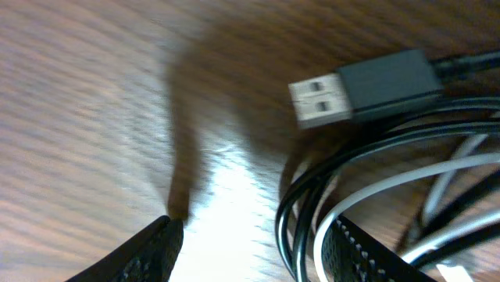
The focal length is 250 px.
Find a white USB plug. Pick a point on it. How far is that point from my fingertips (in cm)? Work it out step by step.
Where the fingertips would meet: at (249, 231), depth ≈ 9.5 cm
White USB plug: at (322, 105), depth ≈ 6.1 cm
Ahead = object depth − fingertip depth = 6.1 − 9.5 = -3.4 cm
Right of the fingertips ≈ 1.8 cm
Down from the fingertips ≈ -4.2 cm
Straight-line distance = √(ahead² + right² + down²) = √((-3.4)² + 1.8² + (-4.2)²) = 5.7 cm
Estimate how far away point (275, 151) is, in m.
0.083
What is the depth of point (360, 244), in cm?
7.2
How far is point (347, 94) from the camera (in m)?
0.059
